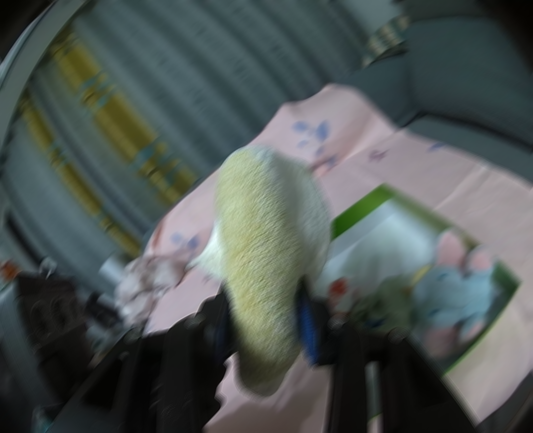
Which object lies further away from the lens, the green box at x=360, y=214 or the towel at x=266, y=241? It's the green box.
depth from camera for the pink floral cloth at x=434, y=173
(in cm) I'd say 32.5 cm.
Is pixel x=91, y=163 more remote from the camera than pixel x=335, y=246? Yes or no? yes
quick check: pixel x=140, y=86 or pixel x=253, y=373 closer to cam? Pixel x=253, y=373 is nearer.
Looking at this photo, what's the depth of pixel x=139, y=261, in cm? Somewhere near 65.3 cm.
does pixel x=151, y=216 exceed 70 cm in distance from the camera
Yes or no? yes
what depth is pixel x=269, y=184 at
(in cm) Roughly 10.8 cm from the viewpoint.
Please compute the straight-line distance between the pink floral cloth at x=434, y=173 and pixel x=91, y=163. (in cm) Around 151.8 cm.
